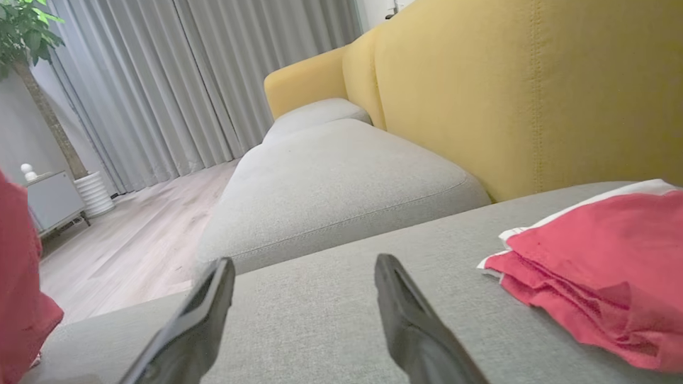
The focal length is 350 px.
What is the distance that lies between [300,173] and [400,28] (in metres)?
0.566

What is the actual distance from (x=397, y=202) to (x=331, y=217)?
11.6cm

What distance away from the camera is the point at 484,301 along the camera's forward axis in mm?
265

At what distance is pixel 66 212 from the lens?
243.0 cm

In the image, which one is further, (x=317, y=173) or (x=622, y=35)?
(x=317, y=173)

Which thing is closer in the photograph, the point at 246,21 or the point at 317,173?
the point at 317,173

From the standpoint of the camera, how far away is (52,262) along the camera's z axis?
77.77 inches

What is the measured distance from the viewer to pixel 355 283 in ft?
1.074

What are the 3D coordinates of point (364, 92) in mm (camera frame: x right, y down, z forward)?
(108, -486, 1834)

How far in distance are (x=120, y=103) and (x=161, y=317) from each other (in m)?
3.820

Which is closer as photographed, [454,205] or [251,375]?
[251,375]

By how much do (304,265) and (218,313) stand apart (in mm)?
324

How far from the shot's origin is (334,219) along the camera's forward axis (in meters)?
0.605

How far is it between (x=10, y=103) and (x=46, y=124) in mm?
285

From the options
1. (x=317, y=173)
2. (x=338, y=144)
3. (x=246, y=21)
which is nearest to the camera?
(x=317, y=173)

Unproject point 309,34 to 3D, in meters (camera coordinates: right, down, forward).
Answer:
(-0.306, -1.459, 3.459)

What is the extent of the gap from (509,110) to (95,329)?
2.121 feet

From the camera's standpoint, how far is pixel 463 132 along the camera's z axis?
2.422 feet

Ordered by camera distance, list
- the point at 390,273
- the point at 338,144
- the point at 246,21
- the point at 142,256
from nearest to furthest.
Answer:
the point at 390,273, the point at 338,144, the point at 142,256, the point at 246,21

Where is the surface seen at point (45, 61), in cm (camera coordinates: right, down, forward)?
(-283.5, -127.9, 317.3)

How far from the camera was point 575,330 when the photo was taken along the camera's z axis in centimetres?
21.0

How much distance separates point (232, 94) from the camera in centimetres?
353.0

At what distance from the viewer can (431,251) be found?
359mm
